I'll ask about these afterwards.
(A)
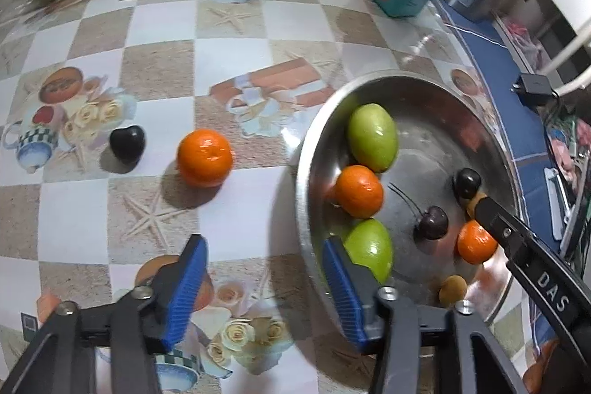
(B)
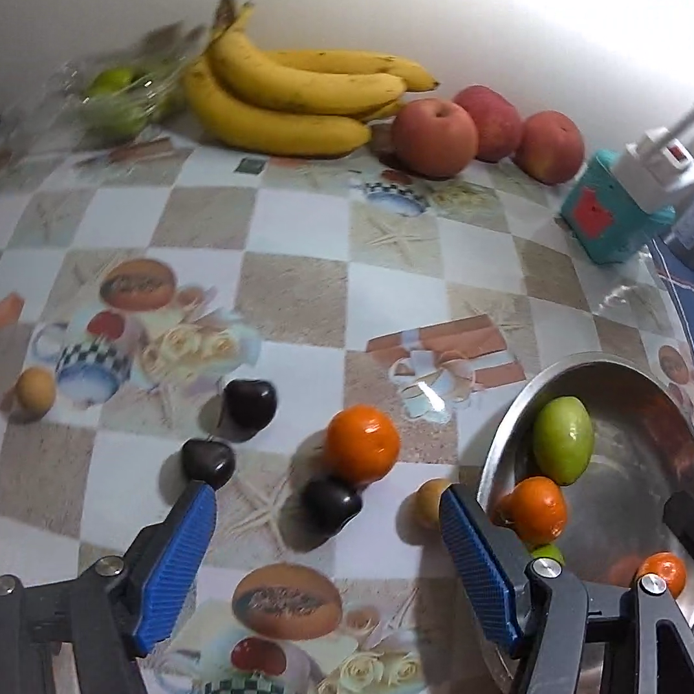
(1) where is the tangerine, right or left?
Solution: right
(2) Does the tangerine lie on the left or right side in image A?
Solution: left
